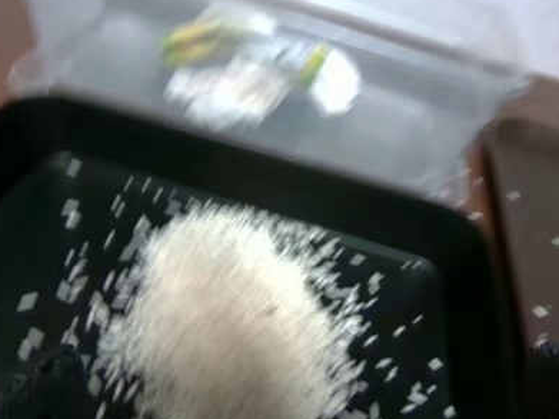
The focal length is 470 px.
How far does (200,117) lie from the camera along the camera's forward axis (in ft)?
1.080

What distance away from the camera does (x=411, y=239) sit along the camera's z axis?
0.281m

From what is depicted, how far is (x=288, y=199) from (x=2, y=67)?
9.26 inches

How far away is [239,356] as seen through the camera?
0.219 metres

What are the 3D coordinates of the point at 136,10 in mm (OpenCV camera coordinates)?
(-86, -120, 283)

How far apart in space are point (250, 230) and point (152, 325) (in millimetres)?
81

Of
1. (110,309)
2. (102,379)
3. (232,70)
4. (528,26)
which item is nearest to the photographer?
(102,379)

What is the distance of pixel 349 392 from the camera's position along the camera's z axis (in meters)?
0.216

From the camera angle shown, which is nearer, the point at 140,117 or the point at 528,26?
the point at 140,117

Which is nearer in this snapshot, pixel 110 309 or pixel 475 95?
pixel 110 309

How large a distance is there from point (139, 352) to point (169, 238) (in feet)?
0.225

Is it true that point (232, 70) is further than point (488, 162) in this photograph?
No

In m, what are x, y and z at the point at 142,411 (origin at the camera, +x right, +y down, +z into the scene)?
(-0.056, 0.083, 0.195)

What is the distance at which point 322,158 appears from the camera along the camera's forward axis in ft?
1.066

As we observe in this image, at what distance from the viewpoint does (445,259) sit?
0.905ft

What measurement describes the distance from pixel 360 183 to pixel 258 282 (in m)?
0.082

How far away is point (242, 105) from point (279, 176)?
7.8 cm

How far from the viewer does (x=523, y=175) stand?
37.6 centimetres

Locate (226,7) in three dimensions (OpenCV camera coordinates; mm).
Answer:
(-33, -127, 293)

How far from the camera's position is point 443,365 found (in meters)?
0.236

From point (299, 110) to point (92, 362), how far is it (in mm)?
222

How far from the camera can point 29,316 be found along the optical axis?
0.215 meters

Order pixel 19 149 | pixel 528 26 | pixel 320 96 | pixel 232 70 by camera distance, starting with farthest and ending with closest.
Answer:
pixel 528 26 > pixel 320 96 > pixel 232 70 > pixel 19 149
